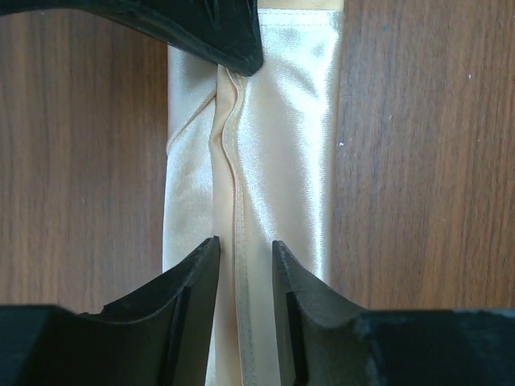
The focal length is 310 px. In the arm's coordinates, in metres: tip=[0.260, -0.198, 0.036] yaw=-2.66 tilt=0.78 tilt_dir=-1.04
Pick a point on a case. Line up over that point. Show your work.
Case: at (282, 161)
Where the gripper would land: (248, 240)
Offset right in the picture ≈ 0.017 m
Offset up in the picture ≈ 0.041 m
Picture right, in the arm's axes = (cos(yaw), sin(yaw)) = (cos(-2.66), sin(-2.66)) = (-0.886, -0.463)
Picture up, in the arm's axes = (-sin(yaw), cos(yaw)) = (0.463, -0.886)
Move = offset right · picture right + offset up · picture up = 0.017 · (-0.886, -0.463) + 0.041 · (0.463, -0.886) = (0.004, -0.044) m
New position = tip + move = (0.260, -0.198) + (0.004, -0.044) = (0.264, -0.242) m
Distance to move = √(0.004² + (-0.044)²) = 0.044 m
Lined up already (within 0.02 m)? 0.044 ≥ 0.02, so no
